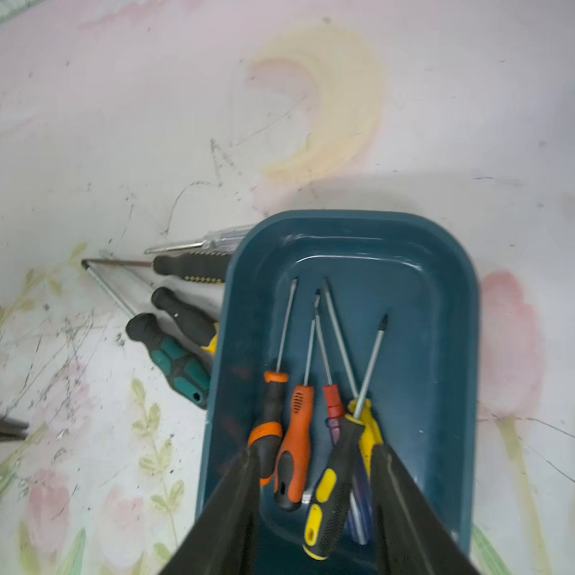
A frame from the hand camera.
Question: What's the straight-line gap from fingertip to the yellow plastic-handled screwdriver @ <327, 516>?
(A) 6.0 inches
(B) 26.4 inches
(C) 2.8 inches
(D) 12.6 inches
Answer: A

Question: What's the straight-line gap from fingertip to the teal-handled screwdriver @ <183, 370>?
(A) 8.1 inches
(B) 12.1 inches
Answer: A

